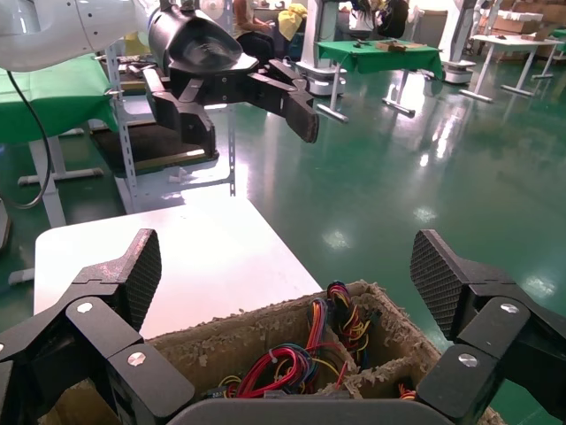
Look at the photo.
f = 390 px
Where along the depth axis is point (107, 294), counting from the camera? Answer in centimeters. No need to be exact. Leave out the unit.
10
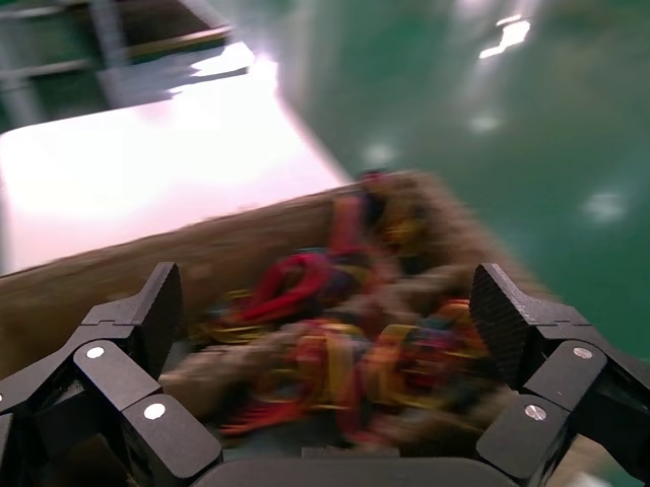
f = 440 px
Where along the depth axis is point (167, 460), counting from the camera? Answer in centimeters. No need to be exact. Leave out the unit.
7
